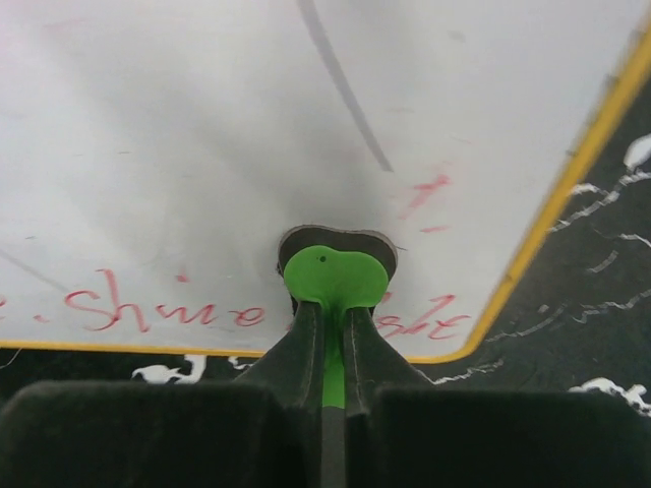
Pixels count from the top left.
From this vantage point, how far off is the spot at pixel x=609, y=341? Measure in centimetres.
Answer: Approximately 21.4 centimetres
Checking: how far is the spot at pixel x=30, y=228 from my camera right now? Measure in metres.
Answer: Approximately 0.143 metres
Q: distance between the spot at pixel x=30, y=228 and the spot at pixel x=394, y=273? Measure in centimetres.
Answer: Approximately 11.7 centimetres
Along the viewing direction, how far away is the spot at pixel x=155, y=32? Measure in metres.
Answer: Approximately 0.097 metres
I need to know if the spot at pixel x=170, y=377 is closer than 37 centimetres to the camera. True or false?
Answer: True
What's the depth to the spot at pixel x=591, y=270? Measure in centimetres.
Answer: Approximately 20.6 centimetres
